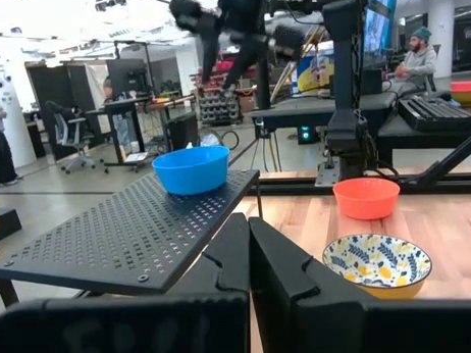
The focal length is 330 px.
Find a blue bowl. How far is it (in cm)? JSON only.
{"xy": [190, 168], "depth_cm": 44.3}
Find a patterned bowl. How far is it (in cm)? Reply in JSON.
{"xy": [379, 261], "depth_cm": 39.7}
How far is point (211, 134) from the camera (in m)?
3.600
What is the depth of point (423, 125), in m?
0.729
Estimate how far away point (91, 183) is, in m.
3.630
